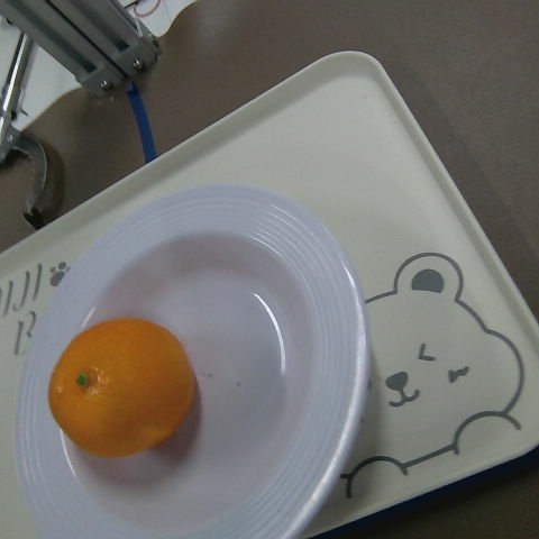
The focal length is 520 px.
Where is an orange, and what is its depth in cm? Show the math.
Pixel: (122, 384)
Endpoints: (97, 324), (144, 449)
Size in the image = √((144 - 97)² + (449 - 324)²) = 134 px
Physical size ≈ 6.4 cm
Distance = focal length · physical size / size in the image = 520 · 6.4 / 134 = 24.8 cm
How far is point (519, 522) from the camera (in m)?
0.227
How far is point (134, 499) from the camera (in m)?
0.245
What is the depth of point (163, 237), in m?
0.277
